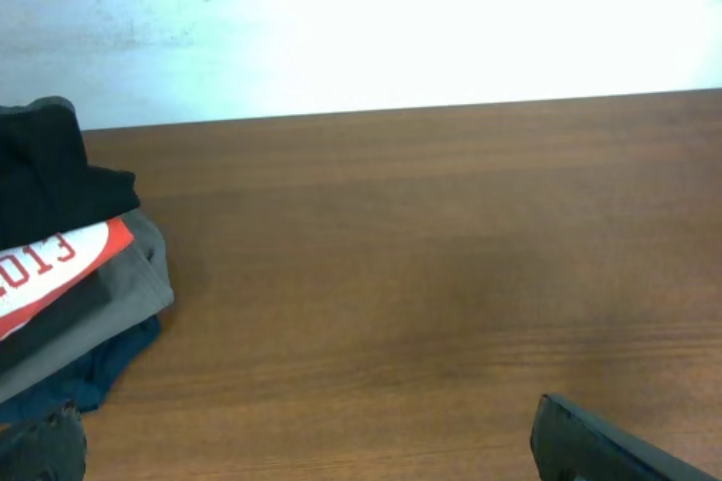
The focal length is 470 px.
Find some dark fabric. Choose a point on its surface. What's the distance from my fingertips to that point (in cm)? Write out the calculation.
Where the fingertips would meet: pixel (308, 422), depth ≈ 9.5 cm
Dark fabric: pixel (80, 383), depth ≈ 39.6 cm
Forward = object depth − fingertip depth = 39.6 − 9.5 = 30.1 cm
Right of the fingertips ≈ -19.9 cm
Down from the fingertips ≈ 7.4 cm
Straight-line distance = √(forward² + right² + down²) = √(30.1² + (-19.9)² + 7.4²) = 36.8 cm
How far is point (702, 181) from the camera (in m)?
0.585
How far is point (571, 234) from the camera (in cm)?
53.3
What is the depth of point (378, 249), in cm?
52.2
